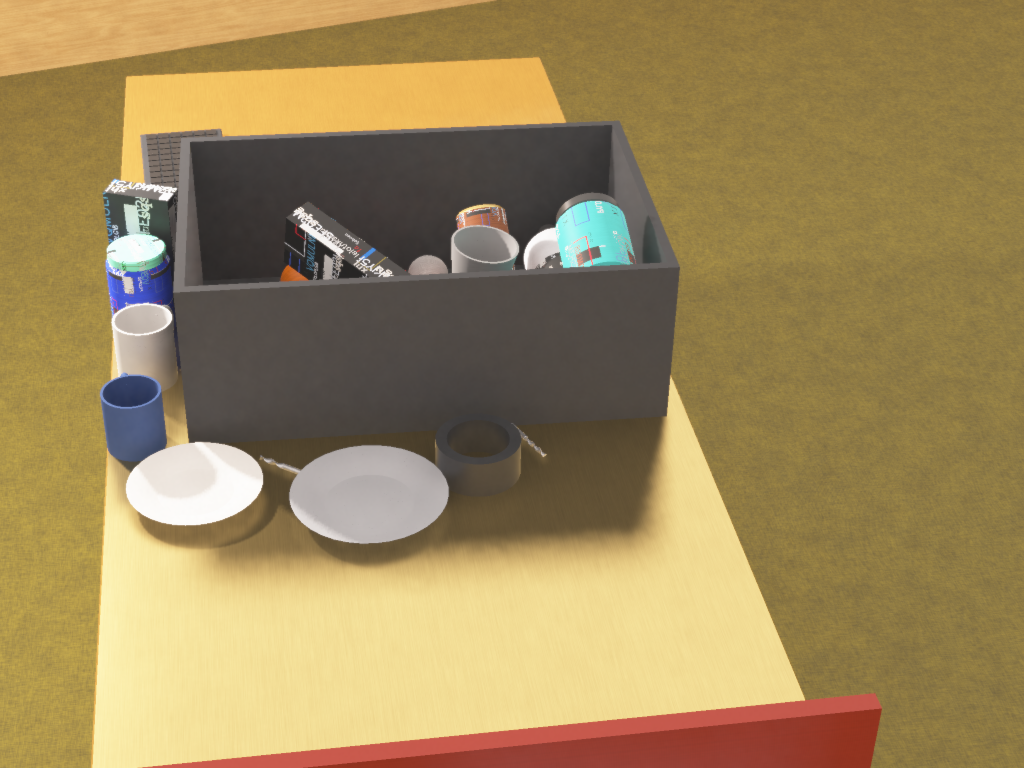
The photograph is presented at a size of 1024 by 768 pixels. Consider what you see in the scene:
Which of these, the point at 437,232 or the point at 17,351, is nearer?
the point at 437,232

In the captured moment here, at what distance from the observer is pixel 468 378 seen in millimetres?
2153

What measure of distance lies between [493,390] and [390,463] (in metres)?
0.16

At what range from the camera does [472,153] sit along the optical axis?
2.41m

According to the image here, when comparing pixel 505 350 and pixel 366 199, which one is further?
pixel 366 199

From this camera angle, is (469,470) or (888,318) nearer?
(469,470)

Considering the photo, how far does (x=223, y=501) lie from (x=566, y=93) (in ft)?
10.50

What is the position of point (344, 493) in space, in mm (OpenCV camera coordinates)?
(-199, 130, 2075)

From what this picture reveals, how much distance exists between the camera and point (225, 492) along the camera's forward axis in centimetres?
207.2

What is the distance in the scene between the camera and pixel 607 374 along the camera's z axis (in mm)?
2178

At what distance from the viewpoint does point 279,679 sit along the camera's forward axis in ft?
5.98

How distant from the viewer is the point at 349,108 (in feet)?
9.66

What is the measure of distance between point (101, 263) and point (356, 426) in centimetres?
222.4

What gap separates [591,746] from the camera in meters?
1.58

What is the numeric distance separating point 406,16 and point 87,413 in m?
2.25

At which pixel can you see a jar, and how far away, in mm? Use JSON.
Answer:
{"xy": [139, 273], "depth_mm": 2274}

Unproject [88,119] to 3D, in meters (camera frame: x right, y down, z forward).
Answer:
(-1.176, -0.734, 4.860)

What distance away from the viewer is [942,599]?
3275 mm
